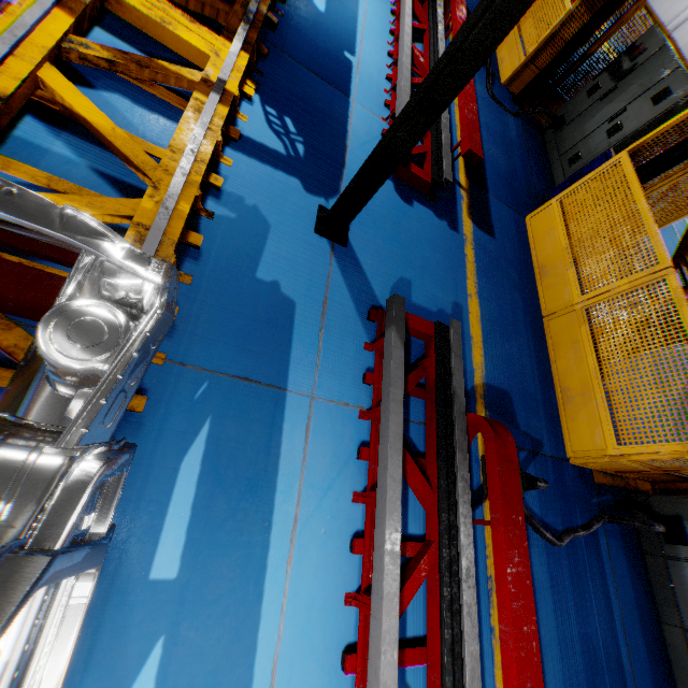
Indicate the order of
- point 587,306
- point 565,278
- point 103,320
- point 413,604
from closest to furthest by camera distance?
point 103,320
point 413,604
point 587,306
point 565,278

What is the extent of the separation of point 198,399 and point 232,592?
47.3 inches

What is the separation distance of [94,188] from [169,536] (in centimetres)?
241

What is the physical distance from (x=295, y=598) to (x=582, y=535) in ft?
11.2

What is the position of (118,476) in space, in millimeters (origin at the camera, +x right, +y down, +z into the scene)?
(-825, 486, 1260)

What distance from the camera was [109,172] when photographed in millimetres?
2557

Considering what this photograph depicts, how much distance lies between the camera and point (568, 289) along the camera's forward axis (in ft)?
16.1

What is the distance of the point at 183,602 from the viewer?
1951 mm

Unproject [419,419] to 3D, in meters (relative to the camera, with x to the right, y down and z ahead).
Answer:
(0.72, 0.72, 3.27)

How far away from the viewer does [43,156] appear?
237 cm

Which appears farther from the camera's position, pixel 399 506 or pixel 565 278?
pixel 565 278

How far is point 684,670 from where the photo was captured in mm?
3807

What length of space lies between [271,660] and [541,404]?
387 centimetres

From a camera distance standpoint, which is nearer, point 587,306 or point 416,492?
point 416,492

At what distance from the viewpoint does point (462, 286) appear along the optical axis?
14.2 ft

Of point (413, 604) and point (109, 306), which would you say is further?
point (413, 604)

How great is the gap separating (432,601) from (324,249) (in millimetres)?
3077

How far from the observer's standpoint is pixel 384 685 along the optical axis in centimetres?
198

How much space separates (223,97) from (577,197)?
16.7 ft

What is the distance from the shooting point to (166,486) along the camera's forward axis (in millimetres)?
2092

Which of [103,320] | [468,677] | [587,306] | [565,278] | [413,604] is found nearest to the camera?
[103,320]

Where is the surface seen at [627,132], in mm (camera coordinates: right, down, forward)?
(5073, -3783, 6160)

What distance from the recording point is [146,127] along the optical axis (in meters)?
2.84
